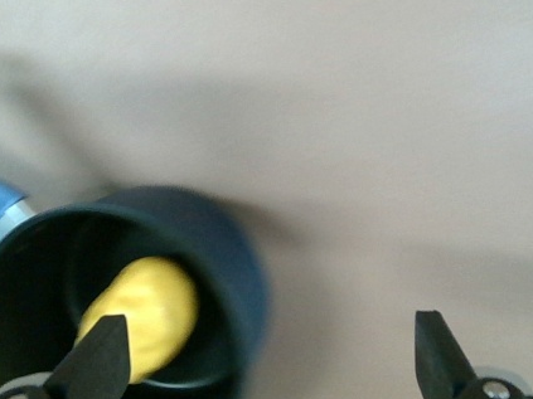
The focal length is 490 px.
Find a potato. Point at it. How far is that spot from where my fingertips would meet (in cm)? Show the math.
Where the fingertips would meet: at (272, 320), depth ~ 16.4 cm
Potato: at (144, 317), depth ~ 31.0 cm
Forward = object depth - fingertip depth = 31.0 - 16.4 = 14.6 cm
Right of the fingertips ~ -9.1 cm
Down from the fingertips ~ 5.2 cm
Total distance = sqrt(forward**2 + right**2 + down**2) = sqrt(14.6**2 + (-9.1)**2 + 5.2**2) = 18.0 cm
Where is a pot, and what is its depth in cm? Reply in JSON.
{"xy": [245, 280], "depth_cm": 28.2}
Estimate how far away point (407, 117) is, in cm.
30.9
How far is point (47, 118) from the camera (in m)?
0.345
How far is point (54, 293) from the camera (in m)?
0.344
